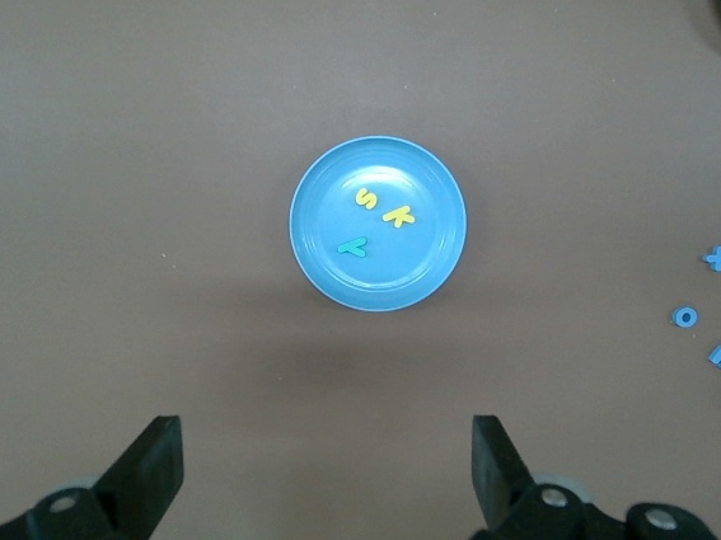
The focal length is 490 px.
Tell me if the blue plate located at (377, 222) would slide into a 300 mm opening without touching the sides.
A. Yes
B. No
A.
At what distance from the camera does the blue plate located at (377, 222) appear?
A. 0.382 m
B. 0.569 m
B.
